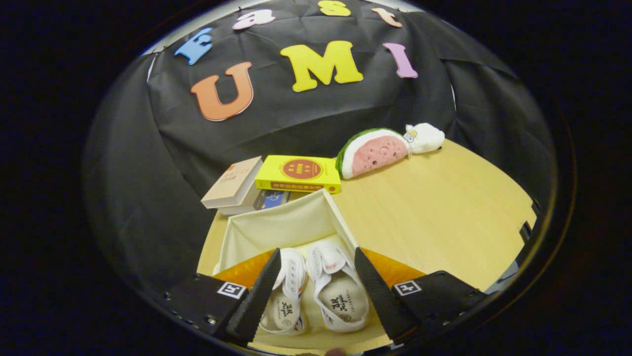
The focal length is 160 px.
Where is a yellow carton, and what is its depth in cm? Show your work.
Pixel: (297, 173)
Edge pixels: (258, 171), (338, 176)
Span in pixels = √((338 - 258)² + (176 - 171)²) = 80 px
Physical span ≈ 25.9 cm
Depth = focal length · physical span / span in pixels = 160 · 25.9 / 80 = 51.8 cm
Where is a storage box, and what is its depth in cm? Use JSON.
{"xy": [290, 225], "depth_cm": 29.2}
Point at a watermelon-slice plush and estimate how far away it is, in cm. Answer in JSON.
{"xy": [376, 147], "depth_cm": 49.4}
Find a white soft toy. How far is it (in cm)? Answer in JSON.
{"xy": [424, 137], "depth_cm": 51.7}
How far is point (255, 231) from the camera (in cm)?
28.3
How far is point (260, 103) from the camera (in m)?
0.598
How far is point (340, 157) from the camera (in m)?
0.528
